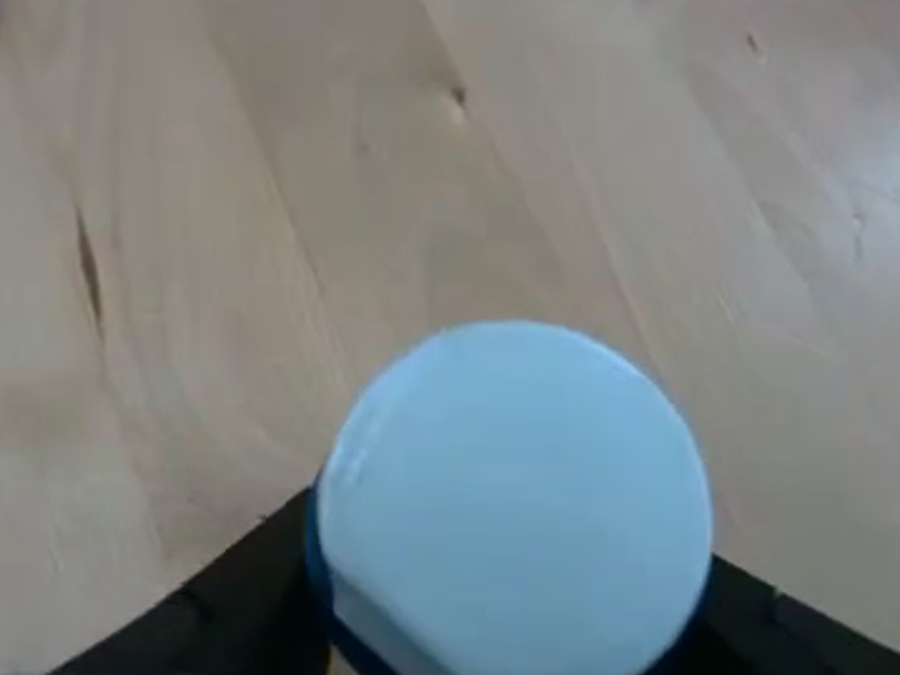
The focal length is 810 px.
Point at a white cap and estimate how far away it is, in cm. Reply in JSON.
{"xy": [512, 500], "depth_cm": 5.2}
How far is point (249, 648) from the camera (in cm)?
6.3
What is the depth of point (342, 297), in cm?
16.7
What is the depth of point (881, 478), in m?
0.158
